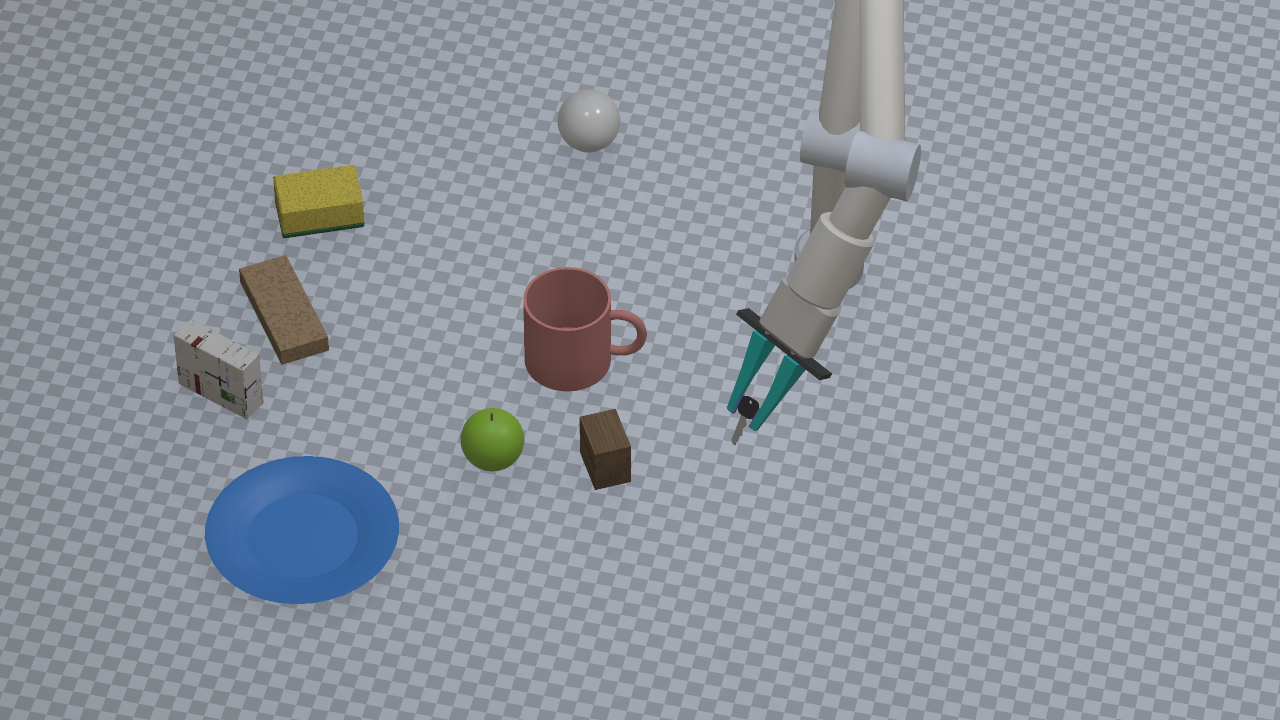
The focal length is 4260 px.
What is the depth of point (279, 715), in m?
4.01
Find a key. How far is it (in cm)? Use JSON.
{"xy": [745, 414], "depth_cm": 411.4}
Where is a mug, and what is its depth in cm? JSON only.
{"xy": [572, 329], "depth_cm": 423.0}
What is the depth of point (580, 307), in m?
4.32
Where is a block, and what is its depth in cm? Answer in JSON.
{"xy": [605, 449], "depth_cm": 417.2}
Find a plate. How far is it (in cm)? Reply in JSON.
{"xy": [302, 530], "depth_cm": 416.3}
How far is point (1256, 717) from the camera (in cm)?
402.0
